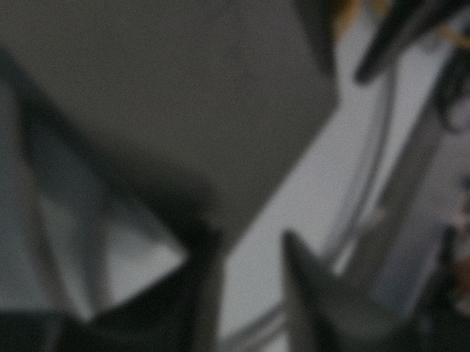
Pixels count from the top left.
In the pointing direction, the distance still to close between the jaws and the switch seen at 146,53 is 13 millimetres.
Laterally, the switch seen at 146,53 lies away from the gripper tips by 26 millimetres left.
